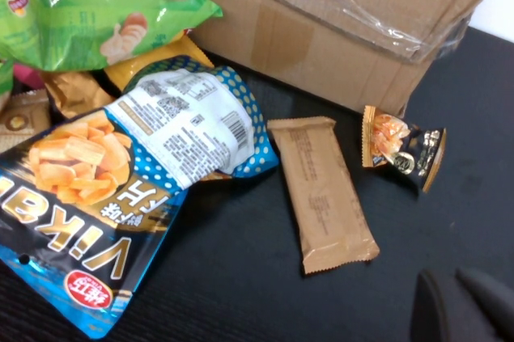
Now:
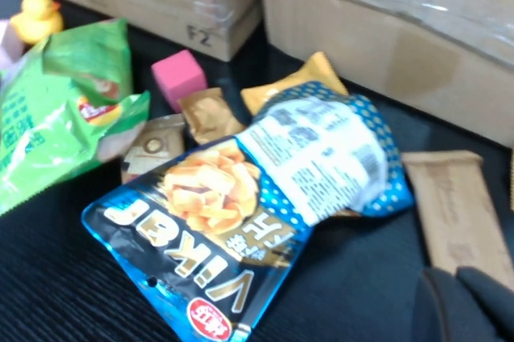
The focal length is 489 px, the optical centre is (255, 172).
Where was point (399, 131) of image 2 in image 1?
[266, 102]
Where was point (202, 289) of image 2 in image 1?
[79, 261]
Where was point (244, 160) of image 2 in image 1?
[115, 130]
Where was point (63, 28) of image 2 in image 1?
out of view
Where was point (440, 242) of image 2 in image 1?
[303, 197]
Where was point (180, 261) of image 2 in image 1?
[53, 236]
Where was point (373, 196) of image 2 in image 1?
[242, 159]
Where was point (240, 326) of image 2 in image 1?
[120, 292]
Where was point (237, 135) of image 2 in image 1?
[106, 106]
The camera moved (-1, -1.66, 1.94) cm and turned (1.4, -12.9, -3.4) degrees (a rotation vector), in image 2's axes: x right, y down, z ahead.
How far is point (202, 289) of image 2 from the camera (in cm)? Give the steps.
Match in image 1: (79, 261)
Lens distortion: small
With the camera's turn undone = (79, 261) rotated by (-1.4, 12.9, 3.4) degrees = (190, 261)
Parallax in y = 261 - 289 = -28 px
Pixels from centre = 261 - 172 = 89 px
Depth = (focal length * move down - pixels from centre * move ahead) / parallax = (489 * (-1.66) - 89 * 1.94) / (-28) = (-811.74 - 172.66) / (-28) = -984.4 / (-28) = 35.2 cm
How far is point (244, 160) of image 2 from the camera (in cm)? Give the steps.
Match in image 1: (115, 130)
Lens distortion: small
With the camera's turn undone = (115, 130) rotated by (-1.4, 12.9, 3.4) degrees = (231, 139)
Parallax in y = 139 - 160 = -21 px
Pixels from centre = 139 - 172 = -33 px
Depth = (focal length * move down - pixels from centre * move ahead) / parallax = (489 * (-1.66) - (-33) * 1.94) / (-21) = (-811.74 - (-64.02)) / (-21) = -747.72 / (-21) = 35.6 cm
